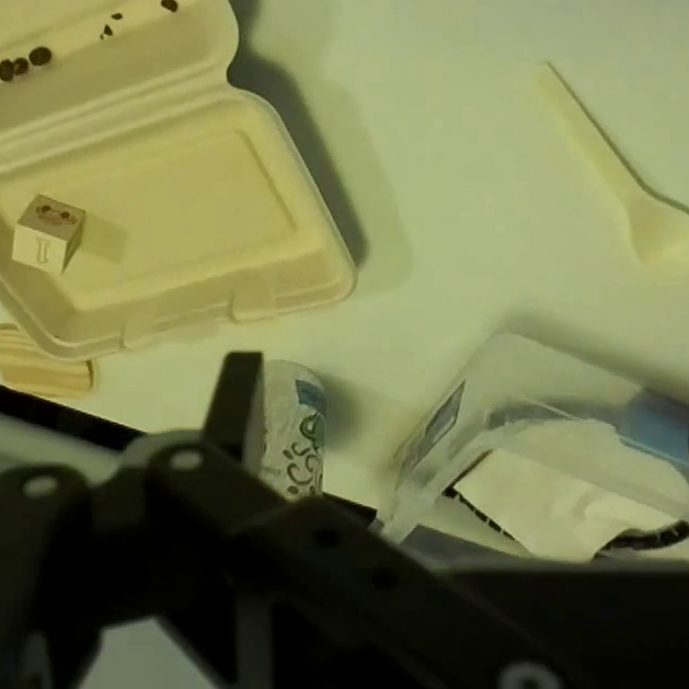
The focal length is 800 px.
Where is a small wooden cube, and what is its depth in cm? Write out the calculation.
Position in the image: (49, 225)
Endpoints: (35, 267), (59, 202)
Size in pixels = √((59 − 35)² + (267 − 202)²) = 69 px
Actual size ≈ 4.1 cm
Distance = focal length × actual size / size in pixels = 800 × 4.1 / 69 = 47.5 cm
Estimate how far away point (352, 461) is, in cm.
60.7
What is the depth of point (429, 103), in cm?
41.4
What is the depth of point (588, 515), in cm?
57.3
